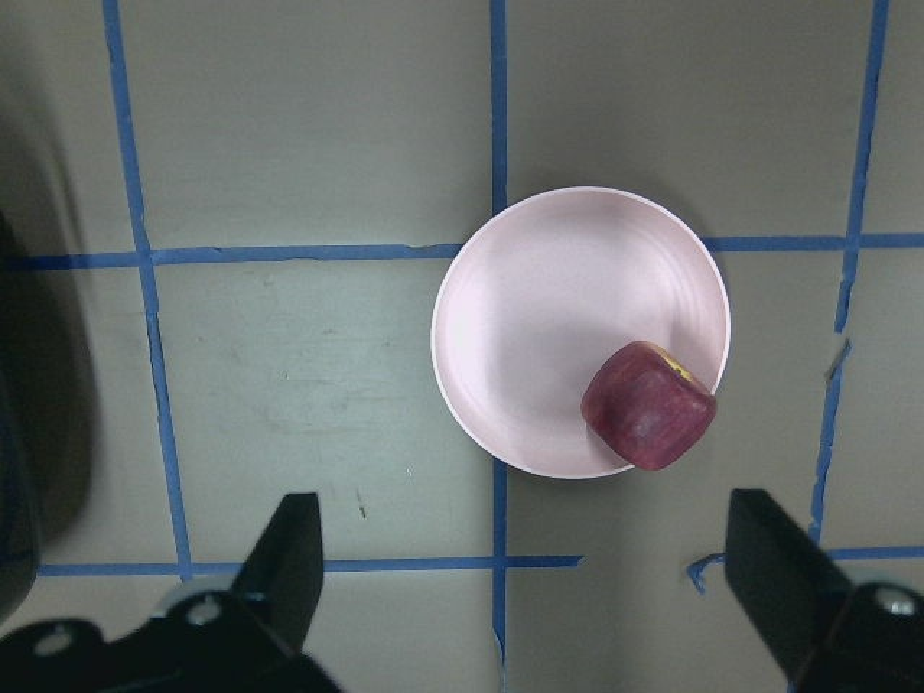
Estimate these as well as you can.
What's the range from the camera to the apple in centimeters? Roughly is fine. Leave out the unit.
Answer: 41
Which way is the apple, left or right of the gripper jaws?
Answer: right
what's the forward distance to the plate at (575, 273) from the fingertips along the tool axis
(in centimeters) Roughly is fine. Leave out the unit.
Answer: 31
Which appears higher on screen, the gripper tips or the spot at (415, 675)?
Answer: the gripper tips
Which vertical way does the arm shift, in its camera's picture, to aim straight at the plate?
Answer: up
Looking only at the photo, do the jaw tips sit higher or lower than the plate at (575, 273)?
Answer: lower
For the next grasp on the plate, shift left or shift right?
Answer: right
